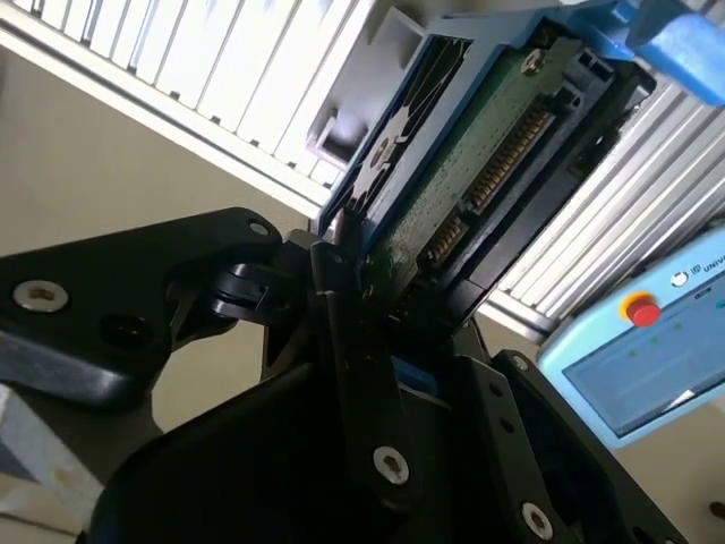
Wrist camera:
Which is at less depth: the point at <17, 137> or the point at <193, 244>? the point at <193, 244>
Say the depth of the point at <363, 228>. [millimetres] 148 mm
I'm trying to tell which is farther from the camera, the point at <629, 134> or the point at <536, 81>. the point at <629, 134>
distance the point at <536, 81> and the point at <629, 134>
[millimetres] 396 mm
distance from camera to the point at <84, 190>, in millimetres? 458 mm
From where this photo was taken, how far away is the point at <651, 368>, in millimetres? 525 mm
